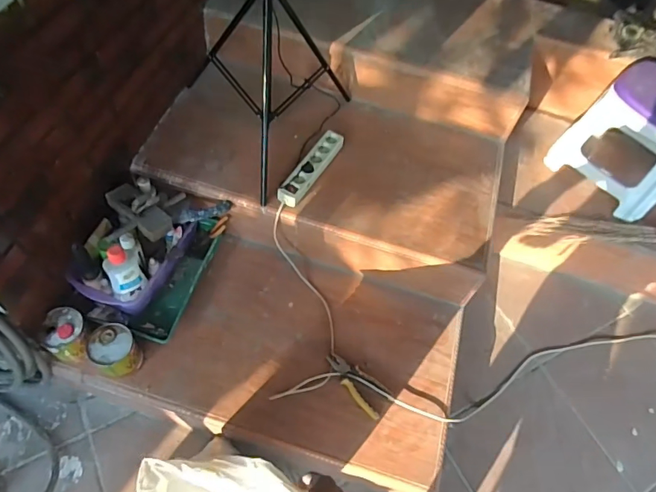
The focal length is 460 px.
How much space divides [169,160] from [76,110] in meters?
0.30

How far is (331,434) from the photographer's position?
1.10 meters

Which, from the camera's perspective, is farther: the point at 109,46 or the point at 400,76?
the point at 400,76

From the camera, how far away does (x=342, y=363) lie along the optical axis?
3.806 ft

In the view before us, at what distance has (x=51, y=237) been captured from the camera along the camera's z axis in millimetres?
1017

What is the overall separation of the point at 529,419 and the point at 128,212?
1173mm

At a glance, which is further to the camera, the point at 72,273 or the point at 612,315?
the point at 612,315

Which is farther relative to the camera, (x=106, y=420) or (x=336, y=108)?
(x=336, y=108)

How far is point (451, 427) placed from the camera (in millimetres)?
1239

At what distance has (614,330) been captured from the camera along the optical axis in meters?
1.44

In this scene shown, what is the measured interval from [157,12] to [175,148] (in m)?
0.33

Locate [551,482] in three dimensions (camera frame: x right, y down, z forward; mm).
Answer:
(571, 604, 1179)

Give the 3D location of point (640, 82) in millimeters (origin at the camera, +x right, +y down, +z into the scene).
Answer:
(864, -452, 1276)

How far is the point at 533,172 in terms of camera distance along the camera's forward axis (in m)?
1.46

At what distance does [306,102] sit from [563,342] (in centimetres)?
106.5

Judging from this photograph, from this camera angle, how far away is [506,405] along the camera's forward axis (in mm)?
1271

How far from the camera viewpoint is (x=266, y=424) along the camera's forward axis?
1109 mm

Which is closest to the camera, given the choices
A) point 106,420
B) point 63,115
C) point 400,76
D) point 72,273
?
point 63,115

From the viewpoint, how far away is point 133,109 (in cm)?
116.5

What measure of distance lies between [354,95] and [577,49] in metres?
0.72

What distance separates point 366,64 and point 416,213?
463mm

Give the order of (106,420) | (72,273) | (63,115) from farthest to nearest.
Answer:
(106,420) → (72,273) → (63,115)

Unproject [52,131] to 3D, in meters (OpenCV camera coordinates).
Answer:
(-0.550, -0.229, 0.921)
